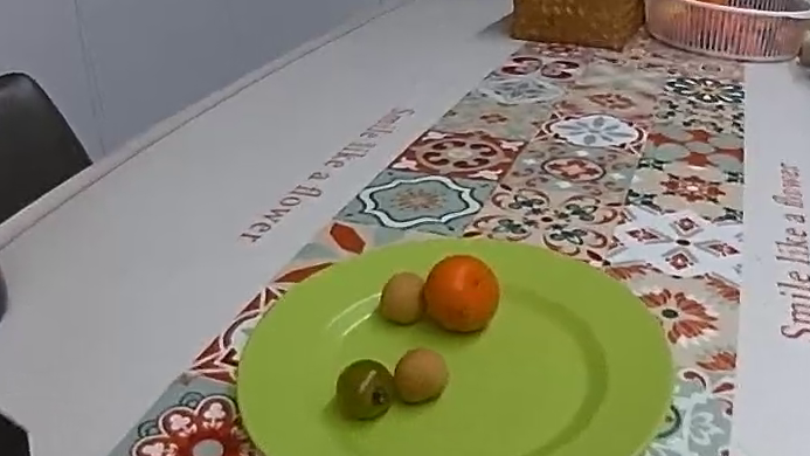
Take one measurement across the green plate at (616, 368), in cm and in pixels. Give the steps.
Actual span ≈ 21.8 cm
Edges: (235, 388), (675, 377)
Apparent span = √((675 − 235)² + (388 − 377)²) = 440 px
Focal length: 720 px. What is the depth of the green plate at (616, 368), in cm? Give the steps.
Distance from the camera = focal length × actual span ÷ apparent span = 720 × 21.8 ÷ 440 = 35.7 cm
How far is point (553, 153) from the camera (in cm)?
62.3
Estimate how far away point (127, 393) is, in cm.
35.6
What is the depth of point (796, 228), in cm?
52.3
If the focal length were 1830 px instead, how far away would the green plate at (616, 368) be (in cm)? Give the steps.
Distance from the camera = focal length × actual span ÷ apparent span = 1830 × 21.8 ÷ 440 = 90.7 cm
